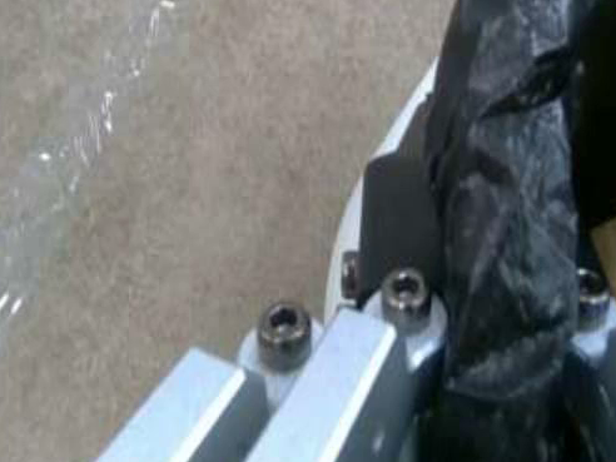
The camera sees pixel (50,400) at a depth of 16.4 inches.
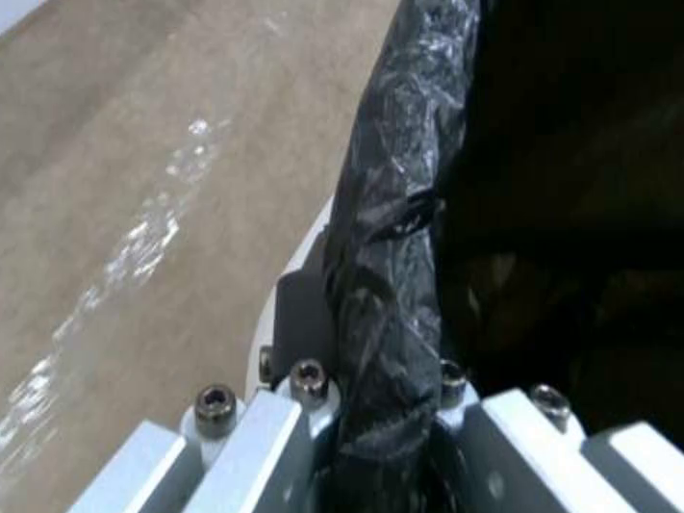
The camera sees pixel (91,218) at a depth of 19.9 inches.
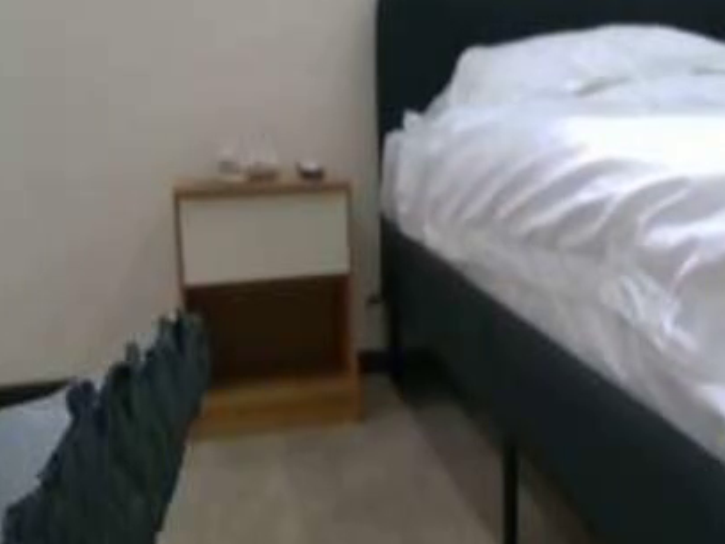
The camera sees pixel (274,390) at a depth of 82.0 inches.
